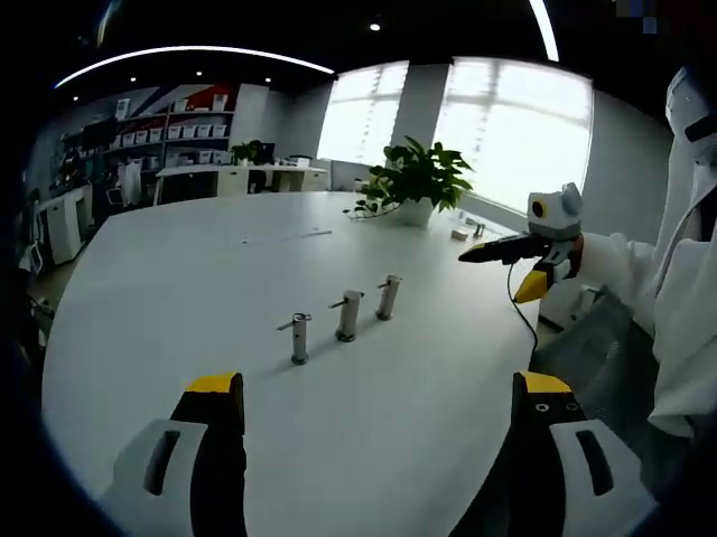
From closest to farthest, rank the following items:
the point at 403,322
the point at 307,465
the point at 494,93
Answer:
the point at 307,465 < the point at 403,322 < the point at 494,93

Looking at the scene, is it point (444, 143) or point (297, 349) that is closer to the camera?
point (297, 349)

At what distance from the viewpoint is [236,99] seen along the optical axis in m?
3.403

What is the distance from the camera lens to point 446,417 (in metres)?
0.206

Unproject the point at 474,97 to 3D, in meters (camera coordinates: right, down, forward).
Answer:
(1.128, -1.962, 1.940)

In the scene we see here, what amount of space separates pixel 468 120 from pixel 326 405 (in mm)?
2836

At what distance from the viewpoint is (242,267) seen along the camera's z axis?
38.8 cm

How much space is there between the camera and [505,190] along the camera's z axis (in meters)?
2.047

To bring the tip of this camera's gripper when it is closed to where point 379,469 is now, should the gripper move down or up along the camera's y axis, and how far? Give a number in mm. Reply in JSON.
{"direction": "down", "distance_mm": 107}

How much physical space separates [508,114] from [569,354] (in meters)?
2.593

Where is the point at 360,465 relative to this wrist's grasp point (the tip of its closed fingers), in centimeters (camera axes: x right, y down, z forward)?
(-1.5, 10.3, 3.3)

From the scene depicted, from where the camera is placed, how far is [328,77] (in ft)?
11.099

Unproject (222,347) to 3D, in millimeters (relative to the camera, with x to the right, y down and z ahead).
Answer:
(-176, 87, 224)

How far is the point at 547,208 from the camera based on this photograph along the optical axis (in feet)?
0.789

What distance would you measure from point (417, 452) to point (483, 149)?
8.748ft

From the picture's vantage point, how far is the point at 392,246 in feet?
2.114

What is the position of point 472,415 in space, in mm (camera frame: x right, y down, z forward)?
(108, 158, 210)

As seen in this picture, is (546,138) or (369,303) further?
(546,138)

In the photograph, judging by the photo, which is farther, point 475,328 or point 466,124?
point 466,124

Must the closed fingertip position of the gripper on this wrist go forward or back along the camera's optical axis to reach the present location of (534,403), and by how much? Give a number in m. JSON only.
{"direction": "back", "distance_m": 0.047}

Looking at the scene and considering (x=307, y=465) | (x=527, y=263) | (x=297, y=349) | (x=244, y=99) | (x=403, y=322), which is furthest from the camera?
(x=244, y=99)

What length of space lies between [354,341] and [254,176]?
3.997 m

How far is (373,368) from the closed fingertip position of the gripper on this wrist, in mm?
150

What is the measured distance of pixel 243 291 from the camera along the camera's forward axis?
32.8cm

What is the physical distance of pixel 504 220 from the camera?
2.093 metres

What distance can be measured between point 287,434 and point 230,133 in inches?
218.40

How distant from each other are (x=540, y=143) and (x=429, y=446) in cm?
260.3
